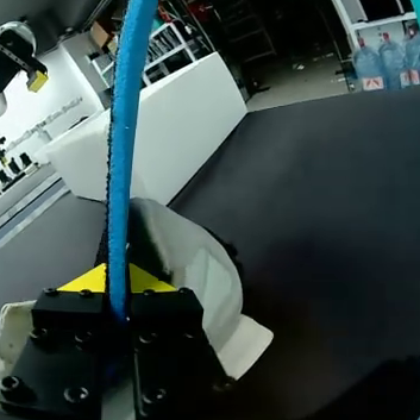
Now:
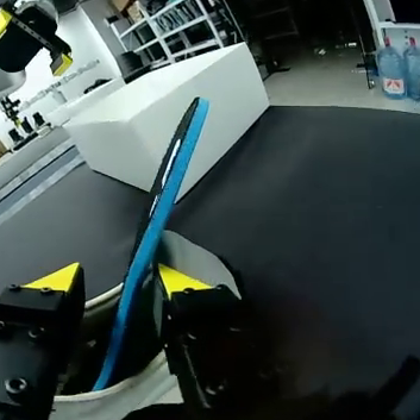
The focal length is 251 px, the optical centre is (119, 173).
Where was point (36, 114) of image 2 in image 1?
[23, 155]
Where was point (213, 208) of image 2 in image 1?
[201, 210]
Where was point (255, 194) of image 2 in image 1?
[243, 189]
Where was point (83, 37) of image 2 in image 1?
[66, 75]
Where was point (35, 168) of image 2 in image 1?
[22, 203]
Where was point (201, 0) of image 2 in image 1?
[178, 29]
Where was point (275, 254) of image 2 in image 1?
[273, 239]
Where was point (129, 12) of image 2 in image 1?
[109, 47]
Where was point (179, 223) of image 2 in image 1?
hidden
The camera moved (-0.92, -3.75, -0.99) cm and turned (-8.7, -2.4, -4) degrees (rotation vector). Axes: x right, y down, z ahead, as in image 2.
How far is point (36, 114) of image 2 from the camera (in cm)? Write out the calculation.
Same point in image 1: (23, 155)
Lens distortion: too large to triangulate
Estimated depth ≈ 366.6 cm
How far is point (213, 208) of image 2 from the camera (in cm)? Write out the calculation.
Same point in image 1: (201, 210)
Lens distortion: too large to triangulate
Estimated depth ≈ 30.3 cm
